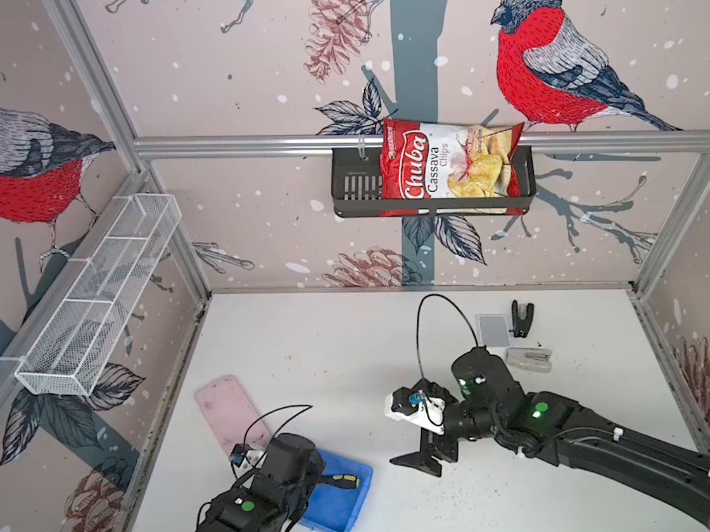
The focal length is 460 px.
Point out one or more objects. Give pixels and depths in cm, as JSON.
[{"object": "white wire mesh basket", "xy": [101, 286], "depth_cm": 80.9}, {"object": "red cassava chips bag", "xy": [421, 159], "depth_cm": 89.2}, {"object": "black stapler", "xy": [520, 326], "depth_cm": 112.2}]
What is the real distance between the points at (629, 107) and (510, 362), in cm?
57.8
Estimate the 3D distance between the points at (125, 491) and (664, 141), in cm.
130.7
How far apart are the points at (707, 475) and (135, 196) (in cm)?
103.4
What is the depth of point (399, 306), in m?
1.252
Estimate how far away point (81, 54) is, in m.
0.797
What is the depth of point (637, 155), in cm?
99.4
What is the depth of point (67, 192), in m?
0.796
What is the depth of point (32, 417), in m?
0.713
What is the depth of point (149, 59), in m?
0.830
